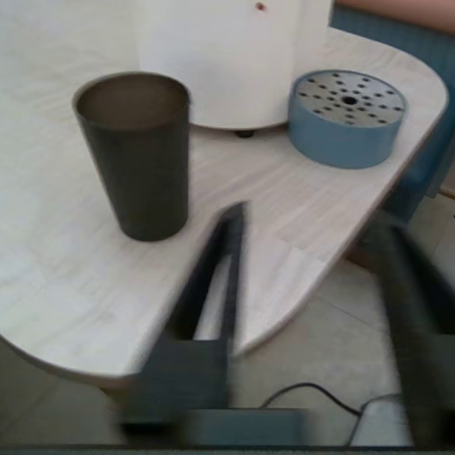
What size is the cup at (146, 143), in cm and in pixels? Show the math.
Physical size ≈ 13.2 cm
Edge pixels: (121, 73), (178, 231)
Apparent size = sqrt((178 - 121)^2 + (231 - 73)^2) = 168 px
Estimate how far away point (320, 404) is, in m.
1.087
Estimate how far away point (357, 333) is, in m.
1.239
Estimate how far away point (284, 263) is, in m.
0.352
